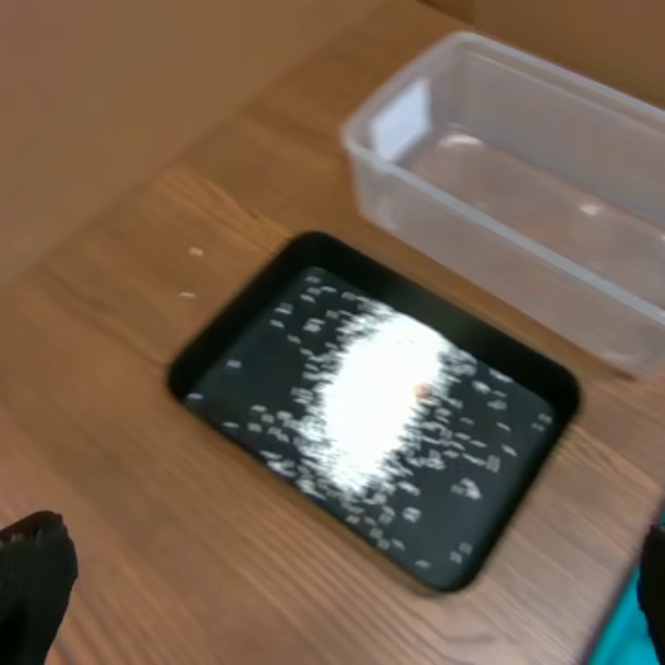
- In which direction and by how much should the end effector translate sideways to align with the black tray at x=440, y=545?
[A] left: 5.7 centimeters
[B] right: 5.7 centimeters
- [B]
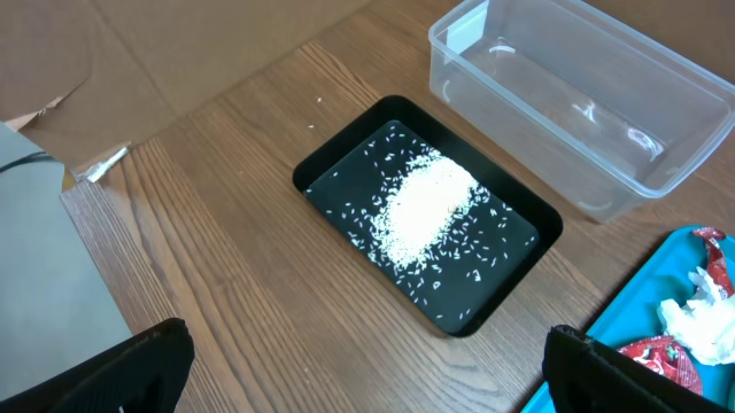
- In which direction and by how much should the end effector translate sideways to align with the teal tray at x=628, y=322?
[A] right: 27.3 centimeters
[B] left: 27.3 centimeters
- [A]
